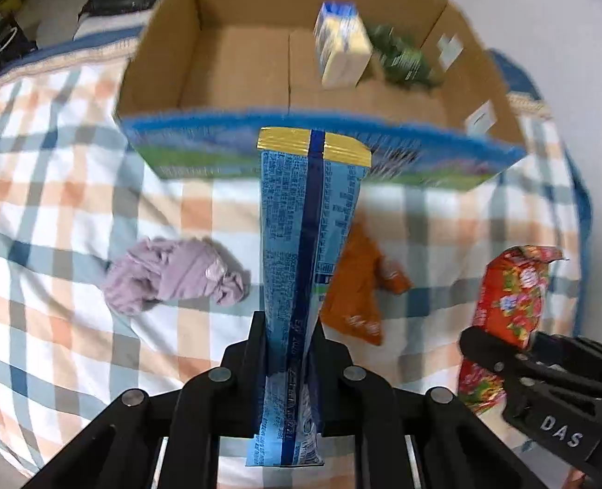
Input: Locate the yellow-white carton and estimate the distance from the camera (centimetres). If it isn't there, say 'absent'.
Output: 341,44, 21.7 cm
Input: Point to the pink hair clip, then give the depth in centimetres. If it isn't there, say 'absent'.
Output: absent
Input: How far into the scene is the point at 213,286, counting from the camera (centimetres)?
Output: Around 21.7 cm
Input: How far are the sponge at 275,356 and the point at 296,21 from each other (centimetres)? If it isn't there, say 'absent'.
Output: absent
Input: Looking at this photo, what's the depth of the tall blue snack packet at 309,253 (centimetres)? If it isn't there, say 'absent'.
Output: Around 7.5 cm
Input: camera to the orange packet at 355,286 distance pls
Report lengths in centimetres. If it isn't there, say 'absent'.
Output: Around 22.8 cm
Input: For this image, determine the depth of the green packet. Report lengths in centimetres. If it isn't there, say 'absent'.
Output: Around 26.9 cm
